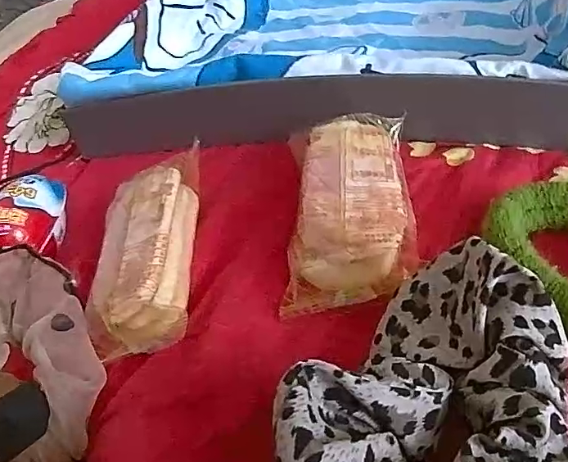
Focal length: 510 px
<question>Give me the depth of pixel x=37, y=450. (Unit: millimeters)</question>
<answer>approximately 150 mm</answer>
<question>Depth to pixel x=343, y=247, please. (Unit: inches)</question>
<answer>approximately 6.5 in</answer>
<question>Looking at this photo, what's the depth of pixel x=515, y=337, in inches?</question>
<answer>approximately 4.4 in</answer>
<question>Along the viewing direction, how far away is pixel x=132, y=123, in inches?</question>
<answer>approximately 10.5 in</answer>
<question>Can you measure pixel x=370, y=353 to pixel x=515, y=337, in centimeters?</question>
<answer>approximately 4.5 cm</answer>
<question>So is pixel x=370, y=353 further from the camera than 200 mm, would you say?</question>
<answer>no</answer>
